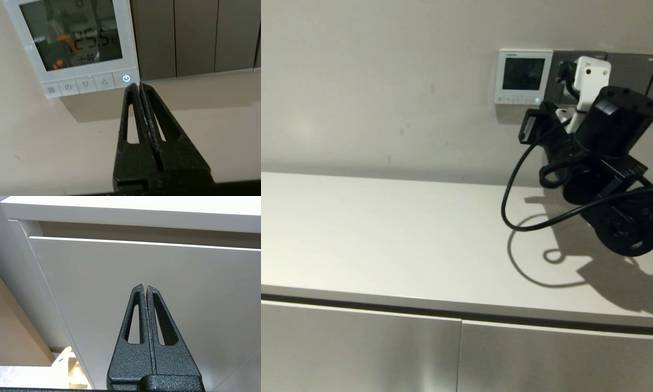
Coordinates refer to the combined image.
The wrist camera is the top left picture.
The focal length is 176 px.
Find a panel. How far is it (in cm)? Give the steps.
Pixel: (128, 49)
Edges: (25, 49), (133, 34)
Size in the image = √((133 − 25)² + (49 − 34)²) = 109 px
True size ≈ 8.1 cm
Depth = focal length × true size / size in the image = 176 × 8.1 / 109 = 13.1 cm
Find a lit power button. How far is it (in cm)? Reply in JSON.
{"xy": [126, 78], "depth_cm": 13.6}
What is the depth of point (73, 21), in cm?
11.8
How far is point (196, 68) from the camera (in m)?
0.13
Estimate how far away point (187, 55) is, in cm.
12.7
